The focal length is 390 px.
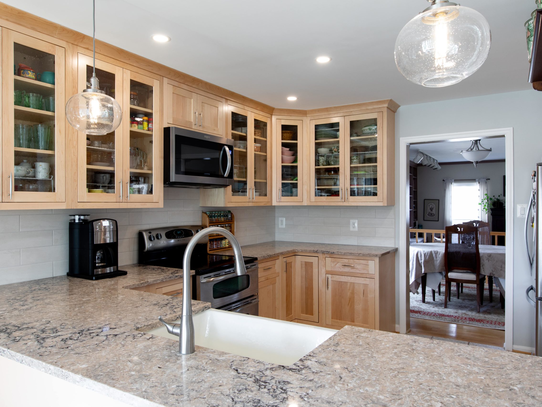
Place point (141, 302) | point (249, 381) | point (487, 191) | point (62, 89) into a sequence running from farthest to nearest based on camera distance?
point (487, 191) > point (62, 89) > point (141, 302) > point (249, 381)

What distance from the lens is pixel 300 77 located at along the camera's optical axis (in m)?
3.02

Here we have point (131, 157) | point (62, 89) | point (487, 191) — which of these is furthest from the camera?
point (487, 191)

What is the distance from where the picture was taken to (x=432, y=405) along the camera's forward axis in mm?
853

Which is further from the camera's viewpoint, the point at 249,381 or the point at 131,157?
the point at 131,157

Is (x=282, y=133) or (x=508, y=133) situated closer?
(x=508, y=133)

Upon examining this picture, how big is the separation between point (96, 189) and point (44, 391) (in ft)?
4.27

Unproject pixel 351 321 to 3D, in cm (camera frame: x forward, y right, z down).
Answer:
(364, 74, 109)

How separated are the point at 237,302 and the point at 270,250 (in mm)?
831

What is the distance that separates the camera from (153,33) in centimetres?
223

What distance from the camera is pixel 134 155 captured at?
8.57 feet

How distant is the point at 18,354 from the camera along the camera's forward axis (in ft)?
3.83

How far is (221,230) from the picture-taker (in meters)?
1.18

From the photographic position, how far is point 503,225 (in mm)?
8684

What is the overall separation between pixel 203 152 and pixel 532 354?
10.4 feet

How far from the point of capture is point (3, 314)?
5.27ft

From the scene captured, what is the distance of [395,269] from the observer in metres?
3.98

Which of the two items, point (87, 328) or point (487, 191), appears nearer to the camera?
point (87, 328)

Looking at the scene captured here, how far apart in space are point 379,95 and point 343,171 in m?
0.80

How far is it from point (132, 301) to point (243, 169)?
2057 millimetres

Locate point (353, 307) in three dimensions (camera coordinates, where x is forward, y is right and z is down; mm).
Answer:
(3627, 762, 957)

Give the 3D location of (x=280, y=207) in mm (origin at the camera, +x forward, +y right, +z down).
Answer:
(4689, 111, 49)

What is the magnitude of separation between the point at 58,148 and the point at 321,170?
2542 mm
